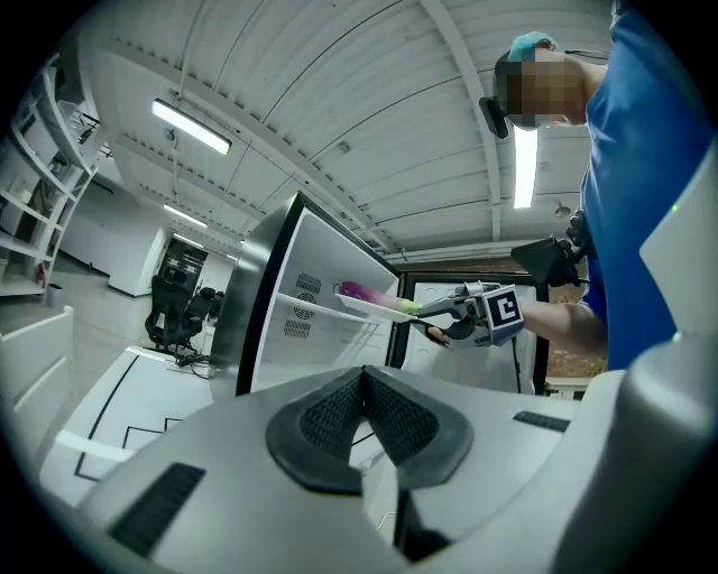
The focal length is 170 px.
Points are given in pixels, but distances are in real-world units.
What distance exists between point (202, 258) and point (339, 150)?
497.5 cm

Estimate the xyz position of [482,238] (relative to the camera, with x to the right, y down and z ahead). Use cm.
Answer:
(214.1, -81.5, 253.8)

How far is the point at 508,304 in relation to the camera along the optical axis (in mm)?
194

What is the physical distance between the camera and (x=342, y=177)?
6.792ft

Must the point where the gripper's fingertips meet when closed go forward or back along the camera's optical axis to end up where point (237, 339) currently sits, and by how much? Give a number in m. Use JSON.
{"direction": "forward", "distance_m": 0.117}

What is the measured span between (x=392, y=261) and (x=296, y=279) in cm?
301.5

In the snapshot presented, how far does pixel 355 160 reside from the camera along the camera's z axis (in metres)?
1.774

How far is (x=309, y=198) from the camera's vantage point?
28.7 centimetres

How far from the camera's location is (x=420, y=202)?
2.212 meters

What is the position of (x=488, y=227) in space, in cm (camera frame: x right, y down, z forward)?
(203.2, -91.8, 224.3)

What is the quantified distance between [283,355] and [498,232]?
2.944 metres

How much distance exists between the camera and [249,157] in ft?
5.870

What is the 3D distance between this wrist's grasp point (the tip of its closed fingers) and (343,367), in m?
0.500

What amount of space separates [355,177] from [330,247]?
210.4cm

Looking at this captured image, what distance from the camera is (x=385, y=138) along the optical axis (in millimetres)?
1424

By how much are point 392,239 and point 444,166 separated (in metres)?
1.835

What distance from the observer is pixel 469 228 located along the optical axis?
242.5 centimetres

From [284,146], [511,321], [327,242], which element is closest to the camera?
[511,321]

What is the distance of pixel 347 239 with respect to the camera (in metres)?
0.366

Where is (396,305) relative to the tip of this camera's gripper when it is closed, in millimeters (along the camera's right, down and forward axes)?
(58, -16, 192)

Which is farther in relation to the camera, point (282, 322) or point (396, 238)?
point (396, 238)

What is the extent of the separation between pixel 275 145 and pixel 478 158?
2.240m

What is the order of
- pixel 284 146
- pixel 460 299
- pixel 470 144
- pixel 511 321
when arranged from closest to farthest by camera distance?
pixel 511 321 < pixel 460 299 < pixel 470 144 < pixel 284 146

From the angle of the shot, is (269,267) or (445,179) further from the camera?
(445,179)

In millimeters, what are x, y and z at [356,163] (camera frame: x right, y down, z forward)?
(-51, -1483, 1806)

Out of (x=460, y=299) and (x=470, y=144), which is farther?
(x=470, y=144)

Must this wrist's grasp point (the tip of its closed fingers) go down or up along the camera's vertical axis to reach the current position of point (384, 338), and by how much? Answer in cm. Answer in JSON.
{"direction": "down", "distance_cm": 11.0}
